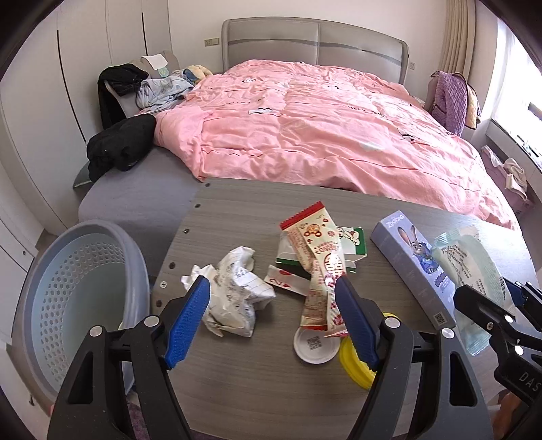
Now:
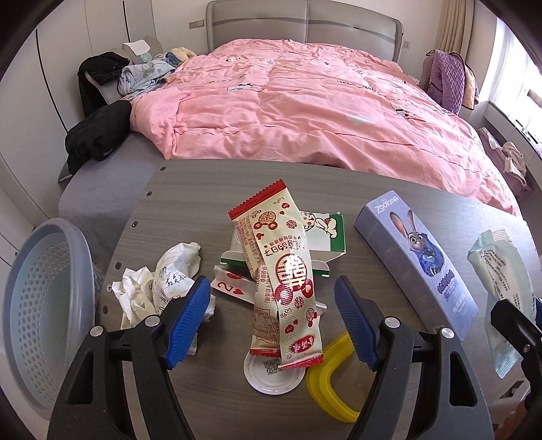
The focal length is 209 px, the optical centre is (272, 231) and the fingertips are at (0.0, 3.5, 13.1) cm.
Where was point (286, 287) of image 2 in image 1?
[331, 275]
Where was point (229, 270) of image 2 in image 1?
[282, 268]
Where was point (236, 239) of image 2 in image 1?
[286, 245]
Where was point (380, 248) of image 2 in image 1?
[390, 254]
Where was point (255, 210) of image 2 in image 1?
[302, 223]
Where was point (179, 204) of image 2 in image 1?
[227, 216]
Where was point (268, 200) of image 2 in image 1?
[311, 216]
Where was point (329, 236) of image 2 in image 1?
[354, 244]
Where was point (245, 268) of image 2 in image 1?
[296, 265]
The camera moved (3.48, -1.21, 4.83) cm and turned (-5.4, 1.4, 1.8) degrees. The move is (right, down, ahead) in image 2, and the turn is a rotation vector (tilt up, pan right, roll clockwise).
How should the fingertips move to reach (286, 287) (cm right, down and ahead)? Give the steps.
Match in image 1: (331, 275)
Lens distortion: small
Without the rotation = (331, 275) rotated by (5.4, -1.4, -1.8) degrees = (326, 253)
Parallax in x = 326 − 286 = 40 px
Pixels from centre = 326 − 272 = 54 px
Depth = (focal length × move right − pixels from centre × move ahead) / parallax = (209 × 3.48 − 54 × 4.83) / 40 = (727.32 − 260.82) / 40 = 466.5 / 40 = 11.7 cm
Right of the camera = (x − centre x) × depth / focal length = (286 − 272) × 11.7 / 209 = 0.8 cm
Down from the camera = (y − centre y) × depth / focal length = (287 − 231) × 11.7 / 209 = 3.1 cm
From the fingertips = (right, down, depth) − fingertips = (0.8, 3.1, 11.7) − (0.0, 3.5, 13.1) = (0.8, -0.4, -1.4) cm
Between the fingers? yes
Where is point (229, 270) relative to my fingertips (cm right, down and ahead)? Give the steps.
Match in image 1: (282, 268)
Lens distortion: small
Without the rotation = (282, 268) rotated by (5.4, -1.4, -1.8) degrees = (278, 248)
Parallax in x = 278 − 229 = 49 px
Pixels from centre = 278 − 272 = 6 px
Depth = (focal length × move right − pixels from centre × move ahead) / parallax = (209 × 3.48 − 6 × 4.83) / 49 = (727.32 − 28.98) / 49 = 698.34 / 49 = 14.3 cm
Right of the camera ≈ -3.0 cm
Down from the camera ≈ 2.8 cm
From the fingertips = (right, down, depth) − fingertips = (-3.0, 2.8, 14.3) − (0.0, 3.5, 13.1) = (-3.0, -0.7, 1.2) cm
Between the fingers? maybe
